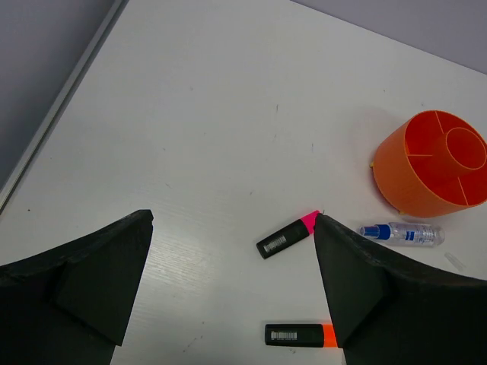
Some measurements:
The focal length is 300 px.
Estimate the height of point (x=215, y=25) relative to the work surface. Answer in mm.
0

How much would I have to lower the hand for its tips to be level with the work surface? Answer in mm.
257

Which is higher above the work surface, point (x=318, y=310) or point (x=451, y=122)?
point (x=451, y=122)

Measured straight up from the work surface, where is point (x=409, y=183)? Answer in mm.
76

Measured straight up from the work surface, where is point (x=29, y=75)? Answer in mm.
23

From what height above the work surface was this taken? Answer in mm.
402

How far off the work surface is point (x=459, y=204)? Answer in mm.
83

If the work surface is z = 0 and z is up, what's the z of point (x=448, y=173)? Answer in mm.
93

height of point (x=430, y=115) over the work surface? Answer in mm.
93

